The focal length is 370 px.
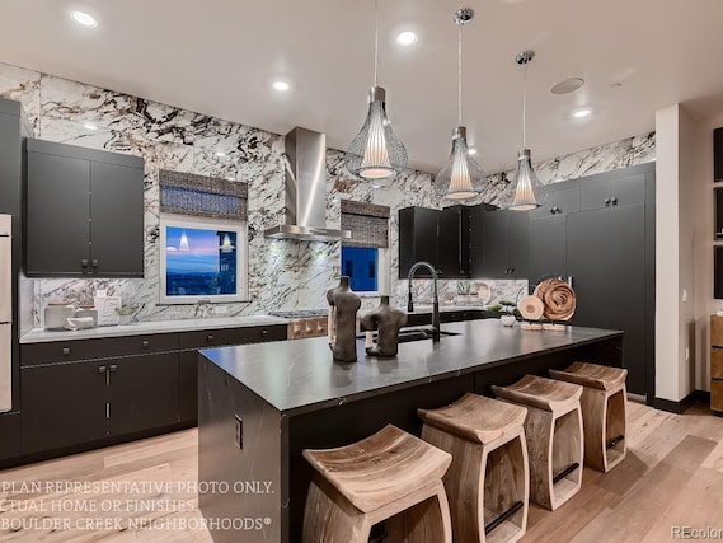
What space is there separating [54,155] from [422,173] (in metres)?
4.62

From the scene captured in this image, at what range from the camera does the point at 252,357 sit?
185 cm

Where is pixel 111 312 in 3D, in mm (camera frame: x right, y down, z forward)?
(-2163, 350, 3104)

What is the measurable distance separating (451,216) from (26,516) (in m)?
5.49

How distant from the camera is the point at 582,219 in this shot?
4.42m

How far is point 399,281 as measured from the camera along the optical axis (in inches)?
217

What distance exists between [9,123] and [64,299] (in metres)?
1.40

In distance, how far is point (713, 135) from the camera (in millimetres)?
4055

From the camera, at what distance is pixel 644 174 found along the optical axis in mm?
3966

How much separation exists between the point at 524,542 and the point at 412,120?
3608mm

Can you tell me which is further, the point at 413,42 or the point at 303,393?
the point at 413,42

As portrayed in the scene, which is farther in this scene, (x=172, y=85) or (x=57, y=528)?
(x=172, y=85)

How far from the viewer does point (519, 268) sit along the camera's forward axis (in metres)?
5.33

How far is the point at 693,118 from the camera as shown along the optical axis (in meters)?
4.02

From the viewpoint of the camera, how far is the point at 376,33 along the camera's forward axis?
2.52m

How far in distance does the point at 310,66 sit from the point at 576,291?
3755 millimetres

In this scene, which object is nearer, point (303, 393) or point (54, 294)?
point (303, 393)

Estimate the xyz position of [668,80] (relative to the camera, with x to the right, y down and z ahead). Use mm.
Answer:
(2582, -1606, 3241)

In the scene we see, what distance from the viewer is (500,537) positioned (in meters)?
1.86

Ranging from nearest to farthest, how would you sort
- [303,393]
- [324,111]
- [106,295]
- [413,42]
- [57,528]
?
[303,393]
[57,528]
[413,42]
[106,295]
[324,111]

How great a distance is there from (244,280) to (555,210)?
3.82m

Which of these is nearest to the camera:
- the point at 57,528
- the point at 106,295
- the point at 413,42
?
the point at 57,528

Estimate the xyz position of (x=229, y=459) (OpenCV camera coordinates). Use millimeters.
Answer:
(-591, 837, 1626)
